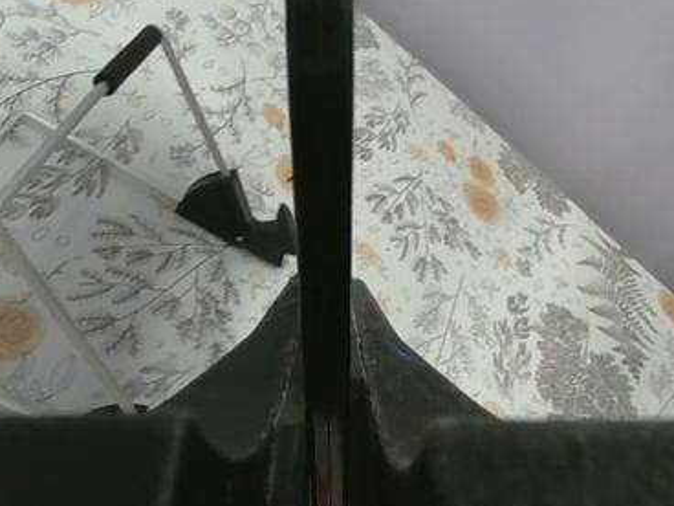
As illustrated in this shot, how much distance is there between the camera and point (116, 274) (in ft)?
1.22

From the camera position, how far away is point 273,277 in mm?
428

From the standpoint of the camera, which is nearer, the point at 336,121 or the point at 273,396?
the point at 336,121

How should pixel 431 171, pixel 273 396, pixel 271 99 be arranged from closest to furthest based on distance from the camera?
pixel 273 396 → pixel 271 99 → pixel 431 171

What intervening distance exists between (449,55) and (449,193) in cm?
19.5

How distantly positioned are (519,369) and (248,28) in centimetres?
32.5

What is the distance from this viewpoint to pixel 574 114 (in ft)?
2.26

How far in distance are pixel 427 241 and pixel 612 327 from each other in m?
0.20

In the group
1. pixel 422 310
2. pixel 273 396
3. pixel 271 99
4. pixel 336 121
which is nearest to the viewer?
pixel 336 121

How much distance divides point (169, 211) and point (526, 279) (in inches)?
11.83

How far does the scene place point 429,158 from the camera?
1.945ft

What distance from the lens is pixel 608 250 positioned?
0.68 m

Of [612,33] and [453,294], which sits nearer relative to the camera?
[453,294]

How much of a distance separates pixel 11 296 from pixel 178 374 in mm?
87

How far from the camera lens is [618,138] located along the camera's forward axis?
0.69 m

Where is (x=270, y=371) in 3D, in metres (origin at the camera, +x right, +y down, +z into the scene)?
(-0.009, 0.015, 0.095)

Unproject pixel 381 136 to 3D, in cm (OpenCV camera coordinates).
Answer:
(3.6, -9.3, 57.1)

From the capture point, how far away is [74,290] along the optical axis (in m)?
0.35

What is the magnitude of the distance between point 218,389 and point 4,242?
11.13 inches

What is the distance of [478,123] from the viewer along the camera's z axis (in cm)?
67.4

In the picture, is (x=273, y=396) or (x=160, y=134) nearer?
(x=273, y=396)

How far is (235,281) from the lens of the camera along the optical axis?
1.348 ft

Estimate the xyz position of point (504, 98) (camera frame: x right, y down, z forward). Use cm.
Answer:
(16.7, -15.4, 70.7)
